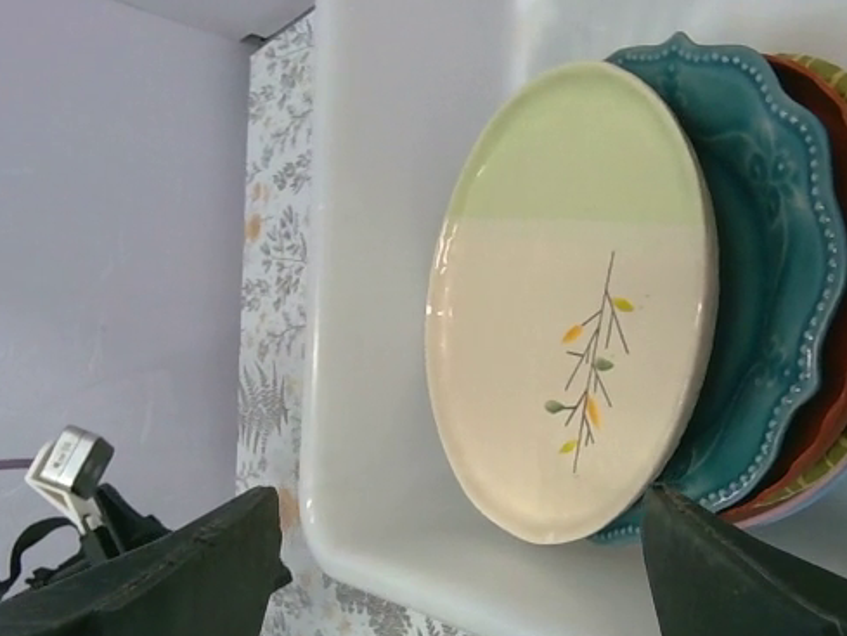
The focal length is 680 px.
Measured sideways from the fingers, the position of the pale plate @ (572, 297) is two inches right.
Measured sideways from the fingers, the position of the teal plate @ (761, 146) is four inches right.
